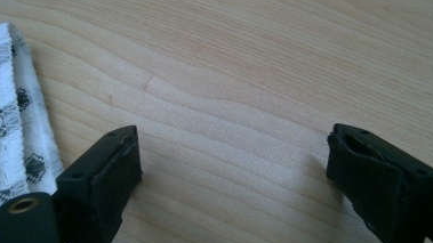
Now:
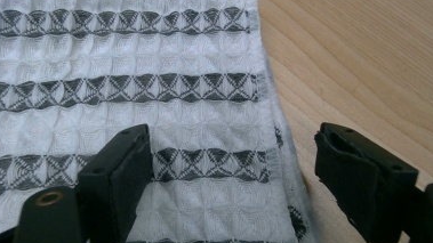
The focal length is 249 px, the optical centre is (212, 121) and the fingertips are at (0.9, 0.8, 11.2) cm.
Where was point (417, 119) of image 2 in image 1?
[215, 92]
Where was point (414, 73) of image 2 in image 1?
[207, 50]
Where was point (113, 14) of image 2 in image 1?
out of view
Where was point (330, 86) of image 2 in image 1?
[120, 89]
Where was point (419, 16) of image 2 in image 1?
out of view
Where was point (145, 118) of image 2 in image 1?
out of view
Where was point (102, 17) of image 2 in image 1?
out of view
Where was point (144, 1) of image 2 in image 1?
out of view
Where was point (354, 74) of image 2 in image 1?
[146, 70]
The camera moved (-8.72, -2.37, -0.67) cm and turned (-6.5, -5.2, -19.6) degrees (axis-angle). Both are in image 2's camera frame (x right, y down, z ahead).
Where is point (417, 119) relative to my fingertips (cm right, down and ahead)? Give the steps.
Match in image 1: (215, 92)
Lens distortion: small
Without the rotation = (215, 92) rotated by (6.5, 5.2, 19.6) degrees = (252, 70)
Parallax in x = 252 − 417 = -165 px
Pixels from centre = 252 − 212 = 40 px
Depth = (focal length × move right − pixels from centre × move ahead) / parallax = (249 × (-8.72) − 40 × (-0.67)) / (-165) = (-2171.28 − (-26.8)) / (-165) = -2144.48 / (-165) = 13.0 cm
Right of the camera = (x − centre x) × depth / focal length = (417 − 212) × 13.0 / 249 = 10.7 cm
Down from the camera = (y − centre y) × depth / focal length = (119 − 121) × 13.0 / 249 = -0.1 cm
From the fingertips = (right, down, depth) − fingertips = (10.7, -0.1, 13.0) − (0.9, 0.8, 11.2) = (9.8, -0.9, 1.8) cm
If I closed now, would that point be between the fingertips? no
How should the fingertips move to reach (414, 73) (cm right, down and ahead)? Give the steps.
Match in image 1: (207, 50)
Lens distortion: small
Without the rotation = (207, 50) rotated by (6.5, 5.2, 19.6) degrees = (260, 25)
Parallax in x = 260 − 414 = -154 px
Pixels from centre = 260 − 212 = 48 px
Depth = (focal length × move right − pixels from centre × move ahead) / parallax = (249 × (-8.72) − 48 × (-0.67)) / (-154) = (-2171.28 − (-32.16)) / (-154) = -2139.12 / (-154) = 13.9 cm
Right of the camera = (x − centre x) × depth / focal length = (414 − 212) × 13.9 / 249 = 11.3 cm
Down from the camera = (y − centre y) × depth / focal length = (73 − 121) × 13.9 / 249 = -2.7 cm
From the fingertips = (right, down, depth) − fingertips = (11.3, -2.7, 13.9) − (0.9, 0.8, 11.2) = (10.4, -3.5, 2.7) cm
If I closed now, would that point be between the fingertips? no
